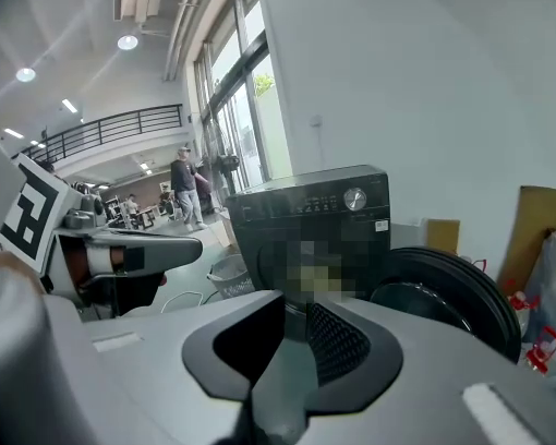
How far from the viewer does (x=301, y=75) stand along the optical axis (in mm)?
1055

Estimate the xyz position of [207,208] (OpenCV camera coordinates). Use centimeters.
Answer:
(-186.7, -34.3, 426.8)

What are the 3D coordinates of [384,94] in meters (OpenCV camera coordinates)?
(0.619, -0.765, 0.696)

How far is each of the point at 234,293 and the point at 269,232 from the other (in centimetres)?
78.4

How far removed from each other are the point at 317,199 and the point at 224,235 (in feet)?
7.895

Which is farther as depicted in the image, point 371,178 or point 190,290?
point 190,290

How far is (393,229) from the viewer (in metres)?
0.806

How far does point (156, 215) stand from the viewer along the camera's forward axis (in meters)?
4.465

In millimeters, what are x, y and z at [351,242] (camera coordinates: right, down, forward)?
(230, 66, 487)

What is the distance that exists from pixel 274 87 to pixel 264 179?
50.63 inches

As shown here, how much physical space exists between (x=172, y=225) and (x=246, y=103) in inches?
144.36

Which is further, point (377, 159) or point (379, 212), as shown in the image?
point (377, 159)

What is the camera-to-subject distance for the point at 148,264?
122 millimetres

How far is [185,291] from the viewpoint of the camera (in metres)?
1.481

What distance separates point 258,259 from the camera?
68.2 centimetres

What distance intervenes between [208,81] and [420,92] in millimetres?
4127

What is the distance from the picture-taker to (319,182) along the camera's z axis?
45.3 cm

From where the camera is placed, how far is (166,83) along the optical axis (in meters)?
3.322

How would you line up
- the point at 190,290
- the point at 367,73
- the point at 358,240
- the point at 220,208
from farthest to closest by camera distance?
1. the point at 220,208
2. the point at 190,290
3. the point at 367,73
4. the point at 358,240

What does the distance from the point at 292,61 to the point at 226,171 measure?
114.7 cm

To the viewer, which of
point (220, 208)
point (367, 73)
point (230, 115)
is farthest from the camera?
point (220, 208)

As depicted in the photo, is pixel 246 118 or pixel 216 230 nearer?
pixel 246 118

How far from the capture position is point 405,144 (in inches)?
29.05
